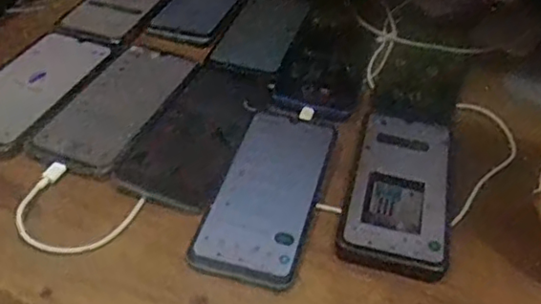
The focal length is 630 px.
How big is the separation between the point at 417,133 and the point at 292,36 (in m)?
0.176

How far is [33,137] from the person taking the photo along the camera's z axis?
1.684 ft

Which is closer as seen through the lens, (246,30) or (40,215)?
(40,215)

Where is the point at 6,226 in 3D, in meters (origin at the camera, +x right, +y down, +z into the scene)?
(-0.187, 0.053, 0.448)

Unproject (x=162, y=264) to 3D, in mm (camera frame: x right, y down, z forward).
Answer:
(-74, 77, 431)

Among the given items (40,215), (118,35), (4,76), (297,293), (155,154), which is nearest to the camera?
(297,293)

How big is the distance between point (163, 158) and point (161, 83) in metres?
0.106

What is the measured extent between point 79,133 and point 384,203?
0.253 meters

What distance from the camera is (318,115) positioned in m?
0.563

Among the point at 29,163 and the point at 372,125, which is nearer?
the point at 29,163

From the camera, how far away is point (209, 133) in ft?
1.723

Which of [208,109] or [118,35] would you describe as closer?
[208,109]

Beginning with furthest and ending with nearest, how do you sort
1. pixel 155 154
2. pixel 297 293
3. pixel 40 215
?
pixel 155 154
pixel 40 215
pixel 297 293

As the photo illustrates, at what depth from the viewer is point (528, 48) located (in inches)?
26.59

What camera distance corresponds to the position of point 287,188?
474 millimetres

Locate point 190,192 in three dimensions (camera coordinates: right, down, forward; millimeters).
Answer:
(-60, 30, 474)

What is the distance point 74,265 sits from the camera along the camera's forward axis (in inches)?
16.92

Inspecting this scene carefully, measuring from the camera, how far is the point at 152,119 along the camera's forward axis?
537 millimetres

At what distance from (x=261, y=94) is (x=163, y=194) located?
150 millimetres

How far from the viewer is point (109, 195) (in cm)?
47.6

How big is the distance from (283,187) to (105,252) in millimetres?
136

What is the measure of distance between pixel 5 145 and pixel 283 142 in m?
0.223

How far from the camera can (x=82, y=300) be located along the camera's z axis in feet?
1.345
